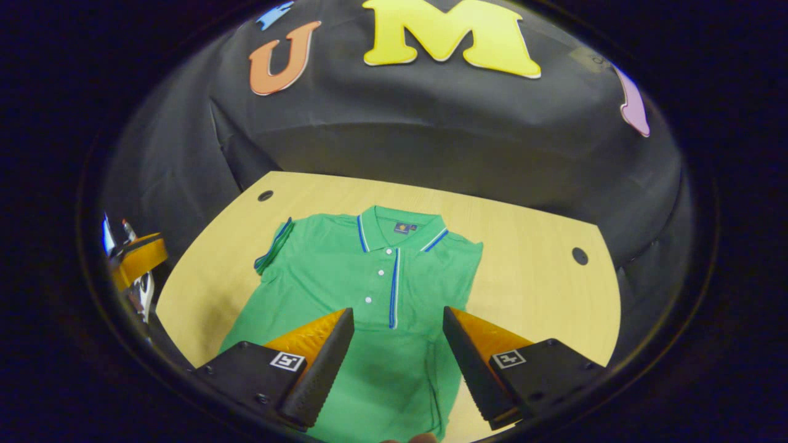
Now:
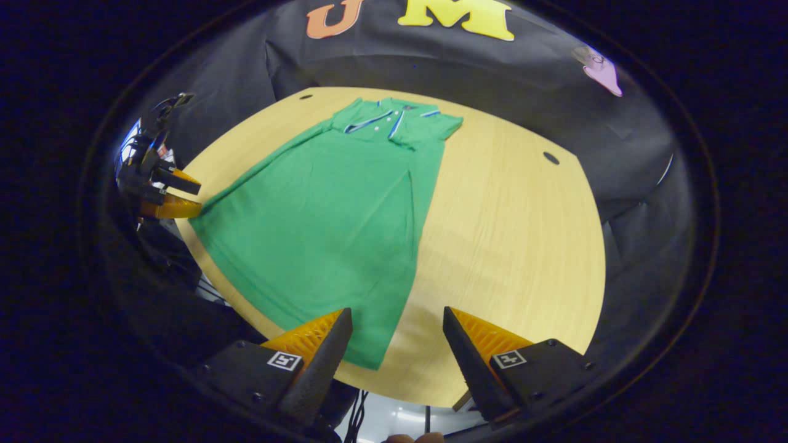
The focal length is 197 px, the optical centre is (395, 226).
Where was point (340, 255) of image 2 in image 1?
out of view
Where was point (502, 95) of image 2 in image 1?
[520, 174]
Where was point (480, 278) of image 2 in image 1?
out of view
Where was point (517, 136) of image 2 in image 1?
[544, 238]
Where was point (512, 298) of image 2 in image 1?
out of view
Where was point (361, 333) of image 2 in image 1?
out of view
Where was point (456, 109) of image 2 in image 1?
[463, 206]
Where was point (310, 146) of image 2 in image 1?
hidden
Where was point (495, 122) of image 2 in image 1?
[516, 220]
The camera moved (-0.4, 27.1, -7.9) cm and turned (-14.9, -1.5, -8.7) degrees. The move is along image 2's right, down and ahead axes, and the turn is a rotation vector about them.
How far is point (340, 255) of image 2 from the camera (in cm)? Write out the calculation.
Same point in image 1: out of view, so can't triangulate
Depth ≈ 20.8 cm
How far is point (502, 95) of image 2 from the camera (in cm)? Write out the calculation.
Same point in image 1: (520, 174)
Lens distortion: too large to triangulate
Depth ≈ 39.8 cm
